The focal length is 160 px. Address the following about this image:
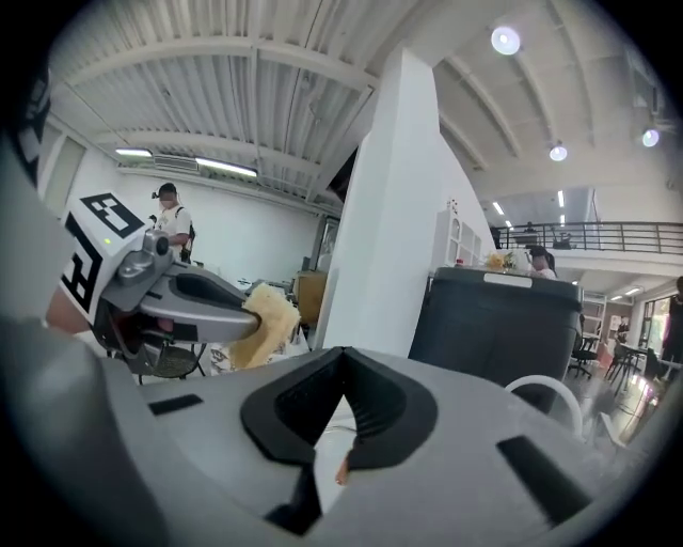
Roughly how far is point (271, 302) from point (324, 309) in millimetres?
1359

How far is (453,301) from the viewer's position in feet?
1.58

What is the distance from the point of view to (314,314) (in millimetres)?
1595

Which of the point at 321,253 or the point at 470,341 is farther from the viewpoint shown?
the point at 321,253

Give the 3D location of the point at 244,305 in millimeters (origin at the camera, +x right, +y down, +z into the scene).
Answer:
(-97, 36, 139)

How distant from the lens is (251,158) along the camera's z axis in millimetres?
2372

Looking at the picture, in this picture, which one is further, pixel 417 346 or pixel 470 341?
pixel 417 346

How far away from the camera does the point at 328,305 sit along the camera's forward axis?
143.9 centimetres

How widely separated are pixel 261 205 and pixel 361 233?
4091 millimetres

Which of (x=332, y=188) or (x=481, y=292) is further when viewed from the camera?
(x=332, y=188)

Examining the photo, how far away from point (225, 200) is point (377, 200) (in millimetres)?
4458

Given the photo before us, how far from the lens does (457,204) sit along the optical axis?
1.99 m

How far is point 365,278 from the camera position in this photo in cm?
44.4

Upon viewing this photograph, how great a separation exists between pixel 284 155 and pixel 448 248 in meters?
2.93

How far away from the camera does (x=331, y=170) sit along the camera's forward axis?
237.5 centimetres

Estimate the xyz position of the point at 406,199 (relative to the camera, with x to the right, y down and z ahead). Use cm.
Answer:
(19.2, -21.5, 46.7)

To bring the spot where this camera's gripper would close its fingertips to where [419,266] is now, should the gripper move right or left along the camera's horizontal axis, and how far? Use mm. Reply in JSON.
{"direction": "right", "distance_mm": 255}

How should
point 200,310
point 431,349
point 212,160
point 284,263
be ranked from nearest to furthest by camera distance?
point 200,310 < point 431,349 < point 212,160 < point 284,263

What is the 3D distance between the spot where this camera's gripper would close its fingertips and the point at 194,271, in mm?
160

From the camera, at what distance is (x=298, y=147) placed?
7.377ft

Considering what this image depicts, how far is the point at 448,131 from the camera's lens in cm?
229.6

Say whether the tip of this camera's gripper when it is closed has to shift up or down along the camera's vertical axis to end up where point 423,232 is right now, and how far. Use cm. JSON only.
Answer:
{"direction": "up", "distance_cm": 17.1}

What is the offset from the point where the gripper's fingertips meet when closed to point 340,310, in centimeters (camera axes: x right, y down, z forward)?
(-0.7, 9.5, 43.6)

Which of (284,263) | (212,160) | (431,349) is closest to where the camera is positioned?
(431,349)

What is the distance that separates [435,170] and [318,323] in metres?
1.45

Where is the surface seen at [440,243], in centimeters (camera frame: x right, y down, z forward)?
(113.7, -29.0, 174.8)

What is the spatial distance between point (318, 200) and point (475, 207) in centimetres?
342.6
